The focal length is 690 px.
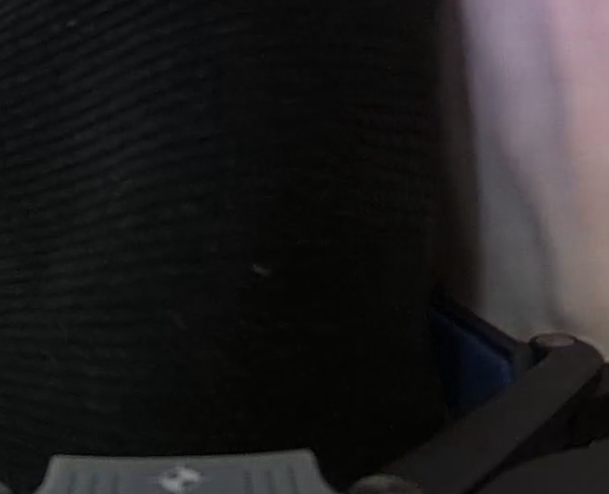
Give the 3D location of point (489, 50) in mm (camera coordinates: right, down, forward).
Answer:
(35, -34, 121)

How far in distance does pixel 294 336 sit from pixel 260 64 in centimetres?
4.1

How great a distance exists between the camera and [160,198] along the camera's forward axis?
99 mm

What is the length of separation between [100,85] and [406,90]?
0.048 m

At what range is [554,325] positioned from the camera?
0.112m

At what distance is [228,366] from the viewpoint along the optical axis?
90 millimetres

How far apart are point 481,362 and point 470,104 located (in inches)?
2.05

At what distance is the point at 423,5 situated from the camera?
11.4 cm

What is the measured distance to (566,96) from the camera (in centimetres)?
10.9

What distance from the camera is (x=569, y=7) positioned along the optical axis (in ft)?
0.351

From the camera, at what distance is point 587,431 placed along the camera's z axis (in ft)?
0.289

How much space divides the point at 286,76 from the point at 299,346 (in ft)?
0.133

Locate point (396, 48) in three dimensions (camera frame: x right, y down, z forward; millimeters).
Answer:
(15, -31, 109)

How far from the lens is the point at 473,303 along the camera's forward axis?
4.98 inches

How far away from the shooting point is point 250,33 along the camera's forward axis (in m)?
0.101

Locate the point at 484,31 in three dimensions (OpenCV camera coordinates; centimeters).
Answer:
(3.4, -3.8, 12.1)

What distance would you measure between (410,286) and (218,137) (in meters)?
0.036
